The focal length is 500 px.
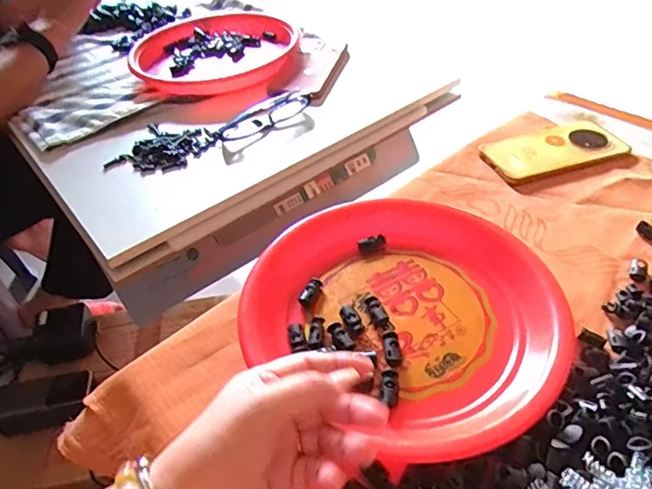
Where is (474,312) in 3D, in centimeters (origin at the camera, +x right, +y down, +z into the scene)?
(12.6, 5.8, 42.5)

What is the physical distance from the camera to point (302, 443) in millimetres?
302

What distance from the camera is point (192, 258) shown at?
63.2 centimetres

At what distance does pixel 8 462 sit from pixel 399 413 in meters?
0.570

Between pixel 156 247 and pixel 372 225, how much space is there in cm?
21.6

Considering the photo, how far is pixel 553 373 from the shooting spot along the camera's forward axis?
360 millimetres

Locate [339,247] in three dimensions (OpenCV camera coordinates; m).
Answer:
(0.013, 0.003, 0.485)

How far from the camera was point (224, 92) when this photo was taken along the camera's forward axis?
2.309ft

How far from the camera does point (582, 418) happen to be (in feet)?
1.077

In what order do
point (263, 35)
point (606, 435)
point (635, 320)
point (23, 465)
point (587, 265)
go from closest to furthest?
point (606, 435)
point (635, 320)
point (587, 265)
point (23, 465)
point (263, 35)

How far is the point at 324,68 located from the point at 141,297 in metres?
0.402

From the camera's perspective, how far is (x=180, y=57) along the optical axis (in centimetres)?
79.0

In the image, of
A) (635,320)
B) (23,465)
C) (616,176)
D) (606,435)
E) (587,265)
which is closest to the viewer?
(606,435)

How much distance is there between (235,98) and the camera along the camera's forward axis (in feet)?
2.291

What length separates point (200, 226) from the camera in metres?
0.523

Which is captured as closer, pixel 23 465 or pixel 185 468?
pixel 185 468

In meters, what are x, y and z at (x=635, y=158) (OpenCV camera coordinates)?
(0.355, -0.098, 0.576)

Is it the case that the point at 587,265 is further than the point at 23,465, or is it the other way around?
the point at 23,465

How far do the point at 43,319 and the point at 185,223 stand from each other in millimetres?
444

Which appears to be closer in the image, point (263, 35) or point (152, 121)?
point (152, 121)

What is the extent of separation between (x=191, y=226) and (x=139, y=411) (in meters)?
0.199

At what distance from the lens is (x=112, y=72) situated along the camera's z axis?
798 millimetres

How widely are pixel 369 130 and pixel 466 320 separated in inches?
11.51
